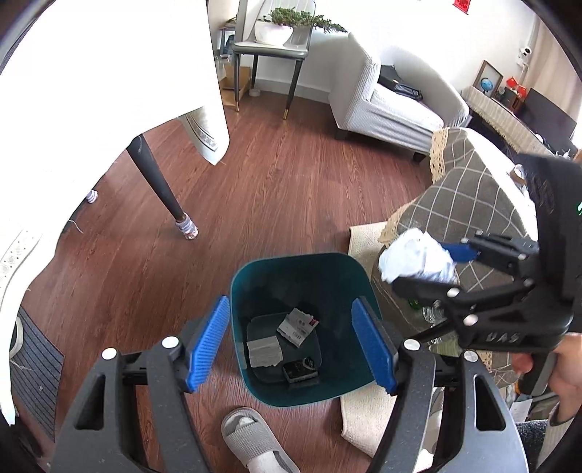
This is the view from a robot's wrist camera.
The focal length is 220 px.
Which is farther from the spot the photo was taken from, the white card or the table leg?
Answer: The white card lies farther out.
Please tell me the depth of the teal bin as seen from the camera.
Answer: I'd estimate 378 mm.
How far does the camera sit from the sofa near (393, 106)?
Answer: The camera is 856 mm from the sofa.
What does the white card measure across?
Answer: Close to 76 mm.
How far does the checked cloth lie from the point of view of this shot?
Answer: The checked cloth sits about 229 mm away.
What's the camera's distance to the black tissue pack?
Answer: The camera is 480 mm from the black tissue pack.
